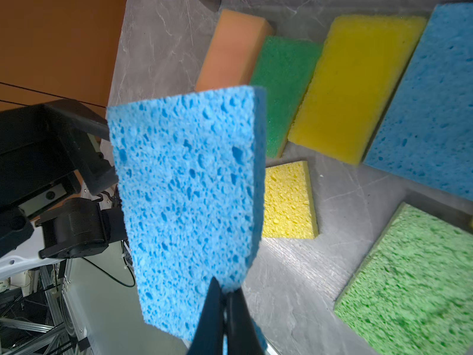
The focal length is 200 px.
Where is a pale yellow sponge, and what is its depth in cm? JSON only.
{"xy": [290, 221], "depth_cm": 21.6}
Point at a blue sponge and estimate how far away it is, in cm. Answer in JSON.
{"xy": [189, 142], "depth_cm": 7.8}
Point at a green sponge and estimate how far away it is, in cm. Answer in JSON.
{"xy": [432, 287], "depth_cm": 15.2}
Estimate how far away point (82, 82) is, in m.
0.517
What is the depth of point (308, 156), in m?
0.220
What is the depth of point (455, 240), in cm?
14.4
